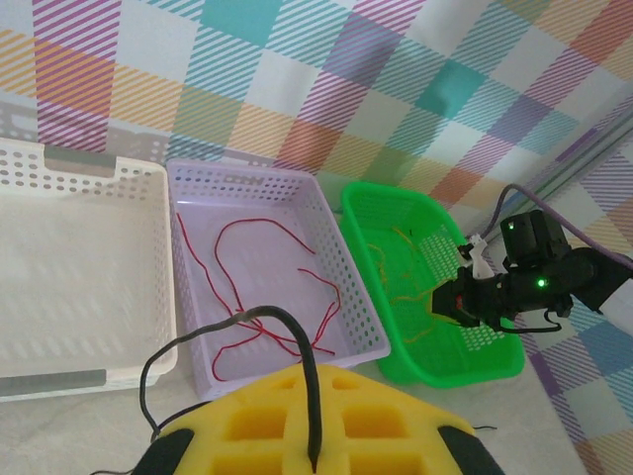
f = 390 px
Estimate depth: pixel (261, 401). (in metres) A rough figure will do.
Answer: Close to 0.07 m.
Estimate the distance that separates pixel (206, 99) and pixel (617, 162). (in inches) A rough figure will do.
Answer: Close to 31 in.
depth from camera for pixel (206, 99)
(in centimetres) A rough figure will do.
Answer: 56 cm, roughly.
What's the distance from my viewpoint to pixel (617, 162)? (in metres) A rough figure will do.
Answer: It's roughly 0.76 m from the lens.
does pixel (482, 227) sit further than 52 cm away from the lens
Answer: yes
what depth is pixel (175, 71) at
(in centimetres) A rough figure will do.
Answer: Roughly 52 cm from the viewpoint.
